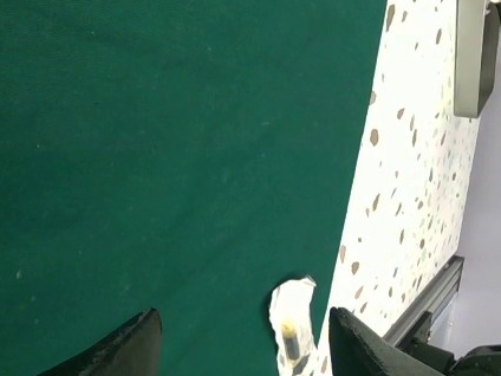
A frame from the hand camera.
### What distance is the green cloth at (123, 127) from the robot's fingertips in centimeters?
10.3 centimetres

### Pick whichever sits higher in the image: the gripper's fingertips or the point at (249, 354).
the gripper's fingertips

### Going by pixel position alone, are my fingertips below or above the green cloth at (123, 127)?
below

